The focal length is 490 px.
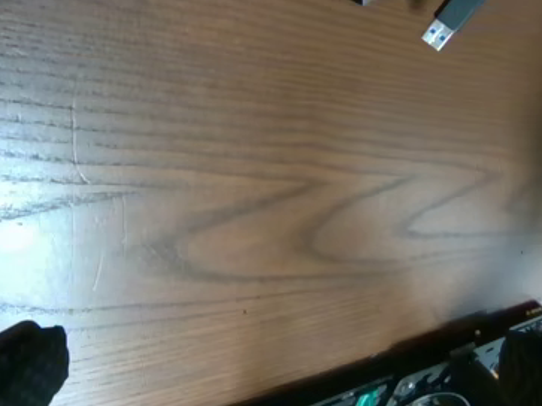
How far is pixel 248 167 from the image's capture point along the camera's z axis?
0.845 ft

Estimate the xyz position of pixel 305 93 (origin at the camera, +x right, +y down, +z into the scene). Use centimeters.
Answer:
(1.8, -5.7, 24.9)

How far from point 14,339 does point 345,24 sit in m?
0.204

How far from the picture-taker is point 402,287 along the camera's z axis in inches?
16.60

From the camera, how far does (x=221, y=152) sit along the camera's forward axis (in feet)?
0.798

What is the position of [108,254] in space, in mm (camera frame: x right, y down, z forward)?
(-80, 25, 243)

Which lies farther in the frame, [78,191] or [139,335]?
[139,335]

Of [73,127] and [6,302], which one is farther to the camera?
[6,302]

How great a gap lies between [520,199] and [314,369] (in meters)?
0.247

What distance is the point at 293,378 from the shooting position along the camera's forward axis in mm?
409

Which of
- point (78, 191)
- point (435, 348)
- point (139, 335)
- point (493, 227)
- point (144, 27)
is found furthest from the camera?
point (435, 348)

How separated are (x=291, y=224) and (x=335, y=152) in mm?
52

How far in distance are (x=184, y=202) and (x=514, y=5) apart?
23.7 centimetres

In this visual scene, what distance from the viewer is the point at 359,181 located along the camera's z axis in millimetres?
311

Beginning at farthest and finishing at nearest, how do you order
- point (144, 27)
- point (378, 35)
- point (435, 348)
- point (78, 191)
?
point (435, 348) > point (378, 35) > point (78, 191) > point (144, 27)

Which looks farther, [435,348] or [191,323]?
[435,348]

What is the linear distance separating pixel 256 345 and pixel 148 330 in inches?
3.70

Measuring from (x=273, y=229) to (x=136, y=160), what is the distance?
0.103 m

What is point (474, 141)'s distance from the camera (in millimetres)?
354

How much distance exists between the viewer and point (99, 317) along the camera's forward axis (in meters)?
0.263

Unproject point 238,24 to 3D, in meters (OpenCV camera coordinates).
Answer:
(-0.014, -0.078, 0.209)

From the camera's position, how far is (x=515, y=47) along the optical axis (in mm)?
316

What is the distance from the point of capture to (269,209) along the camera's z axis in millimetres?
283
